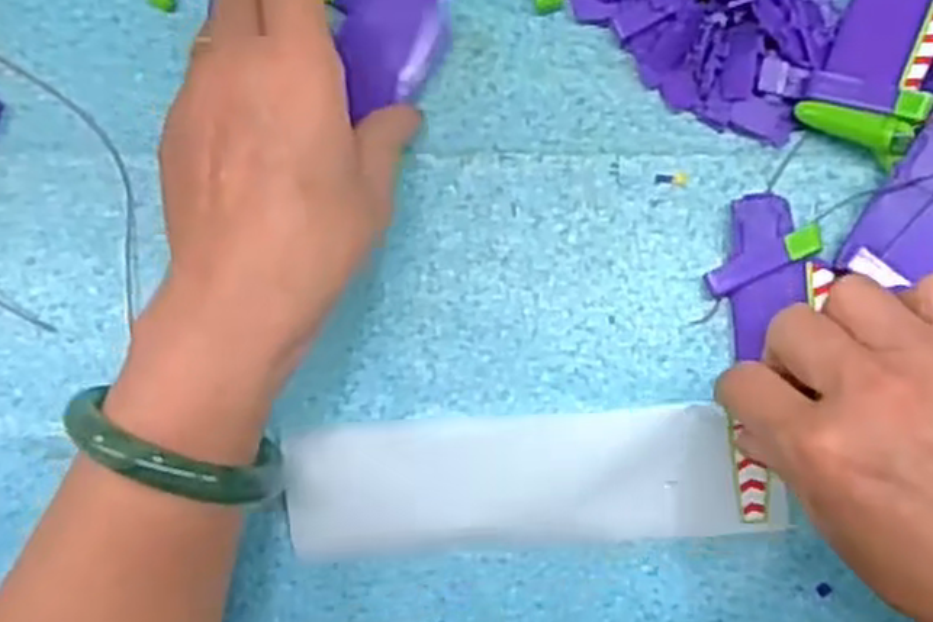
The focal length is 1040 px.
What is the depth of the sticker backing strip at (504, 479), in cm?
40.9
